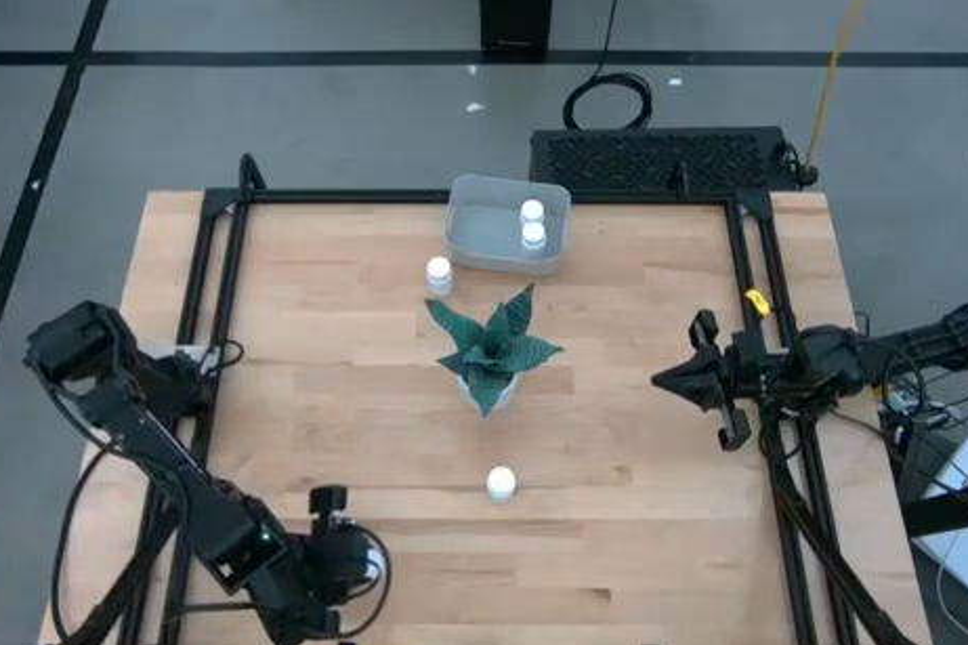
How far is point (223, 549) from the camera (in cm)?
68.9
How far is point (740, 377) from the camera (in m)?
0.826
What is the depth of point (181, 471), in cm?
67.2
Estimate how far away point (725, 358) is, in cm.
85.3
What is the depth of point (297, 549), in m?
0.776
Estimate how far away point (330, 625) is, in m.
0.785
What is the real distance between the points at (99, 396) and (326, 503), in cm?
31.9
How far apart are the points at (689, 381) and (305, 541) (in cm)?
50.5
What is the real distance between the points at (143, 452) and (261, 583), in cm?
18.3
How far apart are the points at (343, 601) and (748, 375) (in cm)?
56.3
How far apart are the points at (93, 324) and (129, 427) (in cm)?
11.0
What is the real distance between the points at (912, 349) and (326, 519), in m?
0.786
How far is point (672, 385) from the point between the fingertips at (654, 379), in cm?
2.4
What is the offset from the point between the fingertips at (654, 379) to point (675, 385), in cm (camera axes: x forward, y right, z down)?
-0.8, 2.4, 0.7
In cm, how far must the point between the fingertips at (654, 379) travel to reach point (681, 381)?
3.3
